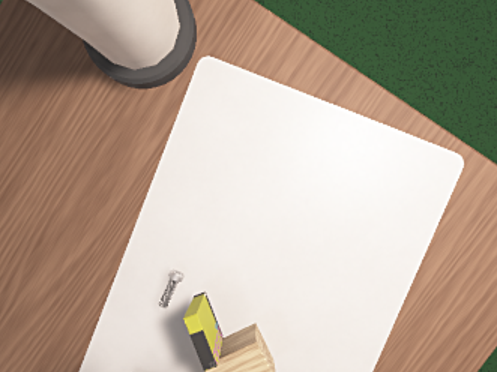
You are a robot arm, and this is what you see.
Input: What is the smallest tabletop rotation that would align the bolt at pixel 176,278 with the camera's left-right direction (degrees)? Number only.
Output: 65
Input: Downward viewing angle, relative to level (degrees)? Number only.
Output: 89
